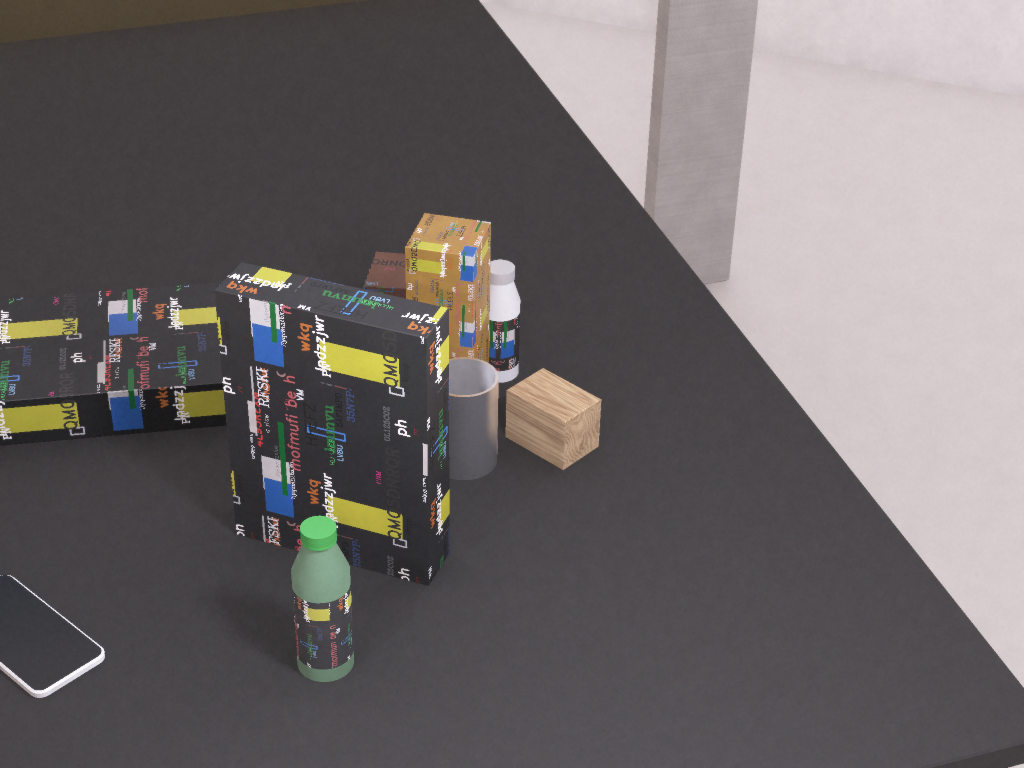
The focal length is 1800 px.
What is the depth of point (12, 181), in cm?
226.3
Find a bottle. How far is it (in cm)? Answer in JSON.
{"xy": [504, 320], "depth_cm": 188.0}
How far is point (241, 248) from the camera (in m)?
2.141
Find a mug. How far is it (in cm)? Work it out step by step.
Location: (472, 418)
Opposite edges: (474, 358), (474, 478)
Size in the image = 478 - 358 = 120 px
Real size: about 11.9 cm
Distance = focal length * real size / size in the image = 1800 * 11.9 / 120 = 178.5 cm
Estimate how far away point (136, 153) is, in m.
2.330
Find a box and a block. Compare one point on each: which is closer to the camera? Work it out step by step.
Box: at (337, 417), depth: about 158.3 cm
Block: at (553, 418), depth: about 177.8 cm
Depths: 158.3 < 177.8
Closer to the camera: box
